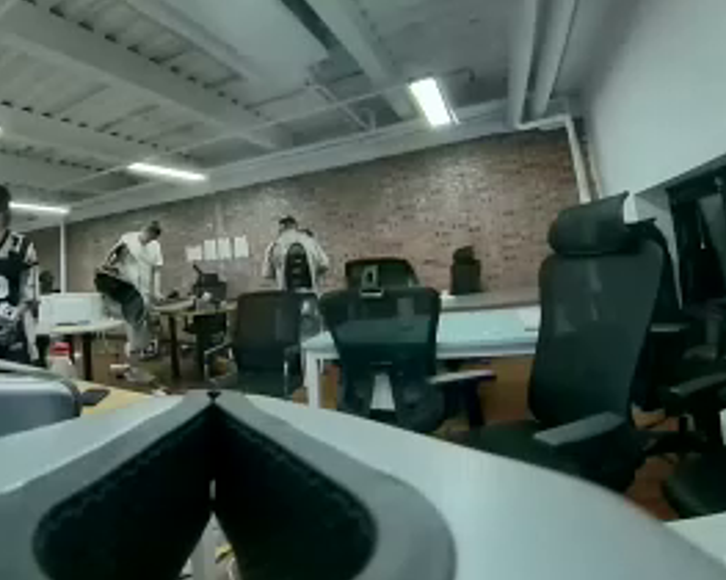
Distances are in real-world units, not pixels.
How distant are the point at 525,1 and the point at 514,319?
1636mm

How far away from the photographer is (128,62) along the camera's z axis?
235.6 cm

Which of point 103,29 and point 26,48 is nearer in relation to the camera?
point 26,48

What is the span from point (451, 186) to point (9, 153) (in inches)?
192.15

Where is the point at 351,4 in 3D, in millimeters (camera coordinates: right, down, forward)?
(39, -1820, 2357)

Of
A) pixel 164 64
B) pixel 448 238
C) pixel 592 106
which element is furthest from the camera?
pixel 448 238

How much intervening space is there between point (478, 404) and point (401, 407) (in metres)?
0.46

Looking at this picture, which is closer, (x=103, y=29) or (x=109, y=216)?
(x=103, y=29)

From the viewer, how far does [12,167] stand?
10.692 feet

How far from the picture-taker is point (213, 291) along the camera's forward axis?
14.612 feet

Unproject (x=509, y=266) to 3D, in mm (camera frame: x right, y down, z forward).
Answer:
(1492, -205, 4458)

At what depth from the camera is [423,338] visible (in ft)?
5.96

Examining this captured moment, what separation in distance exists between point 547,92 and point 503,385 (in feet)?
8.19

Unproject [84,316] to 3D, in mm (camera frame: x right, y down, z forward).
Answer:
(-2127, 304, 2816)

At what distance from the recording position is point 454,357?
2.03m

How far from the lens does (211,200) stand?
185.33 inches

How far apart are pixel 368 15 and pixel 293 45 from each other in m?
0.67

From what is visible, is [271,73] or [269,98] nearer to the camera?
[271,73]

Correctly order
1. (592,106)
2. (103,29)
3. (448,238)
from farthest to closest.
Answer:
(448,238) > (592,106) > (103,29)

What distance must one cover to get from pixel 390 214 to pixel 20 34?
3876 mm

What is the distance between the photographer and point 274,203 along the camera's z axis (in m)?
4.76

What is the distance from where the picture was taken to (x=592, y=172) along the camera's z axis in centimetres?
396.5

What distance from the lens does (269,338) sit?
2.58 m
